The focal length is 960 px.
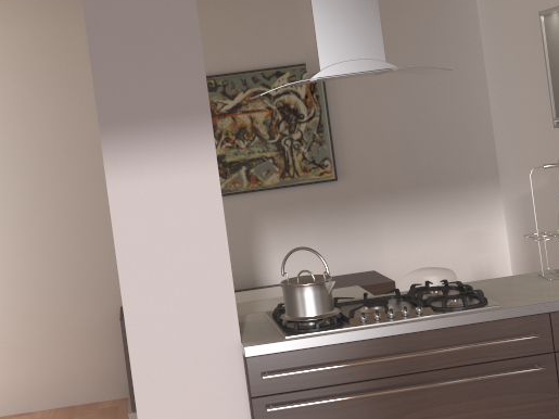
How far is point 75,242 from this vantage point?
20.5 feet

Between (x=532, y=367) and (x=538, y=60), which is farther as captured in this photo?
(x=538, y=60)

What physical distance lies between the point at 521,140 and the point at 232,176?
184 centimetres

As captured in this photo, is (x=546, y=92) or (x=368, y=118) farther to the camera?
(x=368, y=118)

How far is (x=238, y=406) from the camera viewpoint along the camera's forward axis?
349 centimetres

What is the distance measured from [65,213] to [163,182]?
3.01 metres

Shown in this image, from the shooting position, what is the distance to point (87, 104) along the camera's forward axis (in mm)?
6200

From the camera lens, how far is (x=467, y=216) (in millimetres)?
6652

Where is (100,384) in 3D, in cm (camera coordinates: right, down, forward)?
(-118, 115, 634)

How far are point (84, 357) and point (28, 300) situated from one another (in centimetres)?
52

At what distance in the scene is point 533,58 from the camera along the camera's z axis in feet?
19.2

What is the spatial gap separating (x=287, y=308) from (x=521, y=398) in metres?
0.88

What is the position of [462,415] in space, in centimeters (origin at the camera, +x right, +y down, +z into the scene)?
(64, 72, 354)

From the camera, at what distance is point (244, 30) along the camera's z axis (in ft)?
20.8

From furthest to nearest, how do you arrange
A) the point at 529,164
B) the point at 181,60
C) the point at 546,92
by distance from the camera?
the point at 529,164, the point at 546,92, the point at 181,60

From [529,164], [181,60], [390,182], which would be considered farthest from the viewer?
[390,182]

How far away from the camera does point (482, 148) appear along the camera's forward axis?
6.64 m

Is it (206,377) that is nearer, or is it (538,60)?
(206,377)

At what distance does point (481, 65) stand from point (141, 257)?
3.87 meters

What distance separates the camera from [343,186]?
6.50 meters

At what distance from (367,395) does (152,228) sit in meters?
0.95

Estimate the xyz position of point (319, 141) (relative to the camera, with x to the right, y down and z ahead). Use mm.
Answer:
(265, -453, 6444)

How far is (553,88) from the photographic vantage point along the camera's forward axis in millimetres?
4943
